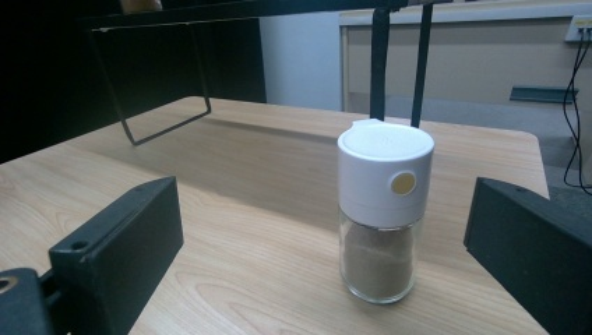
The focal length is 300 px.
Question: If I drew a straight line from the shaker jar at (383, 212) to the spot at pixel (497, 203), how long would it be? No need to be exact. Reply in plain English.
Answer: distance from the shaker jar at (383, 212) to the spot at pixel (497, 203) is roughly 149 mm

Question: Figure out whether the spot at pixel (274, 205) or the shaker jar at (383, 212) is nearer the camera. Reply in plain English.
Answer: In this photo, of the shaker jar at (383, 212) and the spot at pixel (274, 205), the one closer to the camera is the shaker jar at (383, 212).

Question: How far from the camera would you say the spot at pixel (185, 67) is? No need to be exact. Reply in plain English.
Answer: The spot at pixel (185, 67) sits 1564 mm from the camera.

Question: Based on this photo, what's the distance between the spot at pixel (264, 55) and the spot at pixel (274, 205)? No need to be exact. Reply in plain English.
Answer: As the crow flies, the spot at pixel (264, 55) to the spot at pixel (274, 205) is 1971 mm.

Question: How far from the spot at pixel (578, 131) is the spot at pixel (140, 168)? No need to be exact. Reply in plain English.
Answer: The actual distance between the spot at pixel (140, 168) and the spot at pixel (578, 131) is close to 1872 mm.

